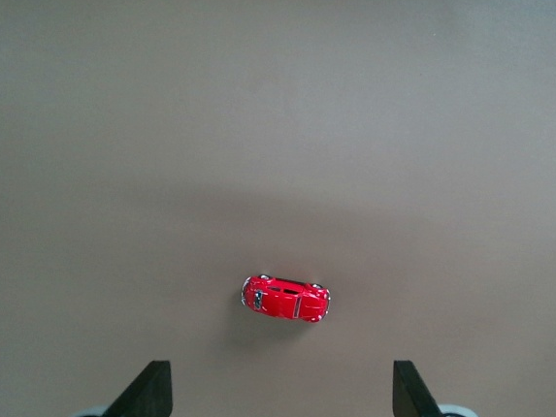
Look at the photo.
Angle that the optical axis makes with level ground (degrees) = 81
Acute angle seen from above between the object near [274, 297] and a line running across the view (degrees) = 12
